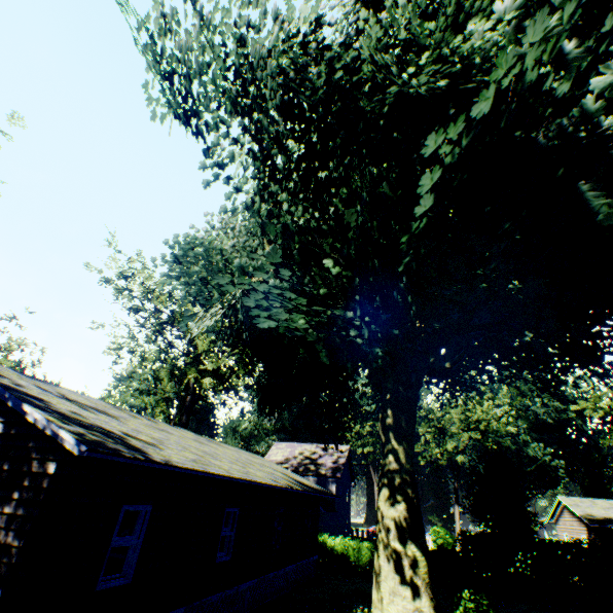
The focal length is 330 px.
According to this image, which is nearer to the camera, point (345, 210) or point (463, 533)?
point (345, 210)

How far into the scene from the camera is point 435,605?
398 inches

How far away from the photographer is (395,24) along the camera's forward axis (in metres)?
6.90

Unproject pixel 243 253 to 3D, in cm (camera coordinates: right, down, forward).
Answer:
(-280, -237, 1469)

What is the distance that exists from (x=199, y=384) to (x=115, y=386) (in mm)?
11867

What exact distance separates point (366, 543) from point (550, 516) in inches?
1054

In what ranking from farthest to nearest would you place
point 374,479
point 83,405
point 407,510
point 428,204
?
point 374,479, point 407,510, point 83,405, point 428,204

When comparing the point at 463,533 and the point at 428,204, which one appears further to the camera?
the point at 463,533

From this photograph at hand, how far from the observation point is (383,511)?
12.1 m

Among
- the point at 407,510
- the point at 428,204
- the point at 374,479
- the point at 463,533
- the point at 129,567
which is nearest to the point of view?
the point at 428,204

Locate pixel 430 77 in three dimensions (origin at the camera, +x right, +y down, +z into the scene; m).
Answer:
(2.71, -5.00, 7.10)

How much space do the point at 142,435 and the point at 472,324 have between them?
1133 centimetres

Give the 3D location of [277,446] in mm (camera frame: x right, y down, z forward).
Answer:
(-4265, 20672, 48741)

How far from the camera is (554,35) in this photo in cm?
526

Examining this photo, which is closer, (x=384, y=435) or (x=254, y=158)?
(x=254, y=158)

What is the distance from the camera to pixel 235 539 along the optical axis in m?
12.5

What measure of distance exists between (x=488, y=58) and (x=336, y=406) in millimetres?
13913

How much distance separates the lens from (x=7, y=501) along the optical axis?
257 inches

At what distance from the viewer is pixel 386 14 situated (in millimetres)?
7423

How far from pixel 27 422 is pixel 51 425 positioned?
5.65 ft

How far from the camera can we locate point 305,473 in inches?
1639

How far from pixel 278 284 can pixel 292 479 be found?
12530 mm

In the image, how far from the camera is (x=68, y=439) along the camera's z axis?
6.11 meters
